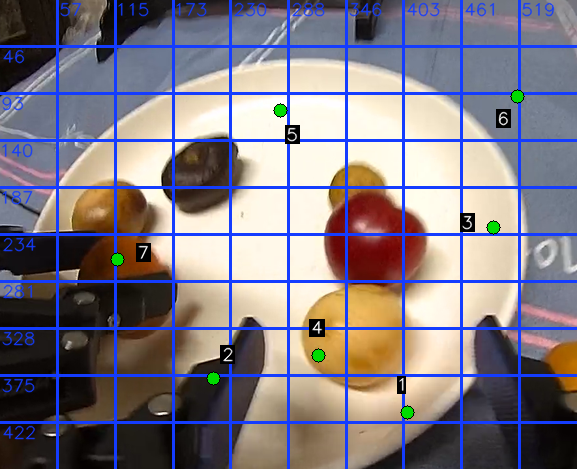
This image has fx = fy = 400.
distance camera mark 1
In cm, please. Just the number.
11.6
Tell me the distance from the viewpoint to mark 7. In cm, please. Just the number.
16.6
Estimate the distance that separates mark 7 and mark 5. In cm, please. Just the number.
14.8
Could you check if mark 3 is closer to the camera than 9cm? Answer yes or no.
no
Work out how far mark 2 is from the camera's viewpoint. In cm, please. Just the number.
9.0
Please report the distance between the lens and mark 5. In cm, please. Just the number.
25.8
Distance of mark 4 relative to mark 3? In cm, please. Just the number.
9.3
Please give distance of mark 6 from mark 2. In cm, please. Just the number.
27.4
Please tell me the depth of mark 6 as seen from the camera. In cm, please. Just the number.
24.4
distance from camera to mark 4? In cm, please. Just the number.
13.7
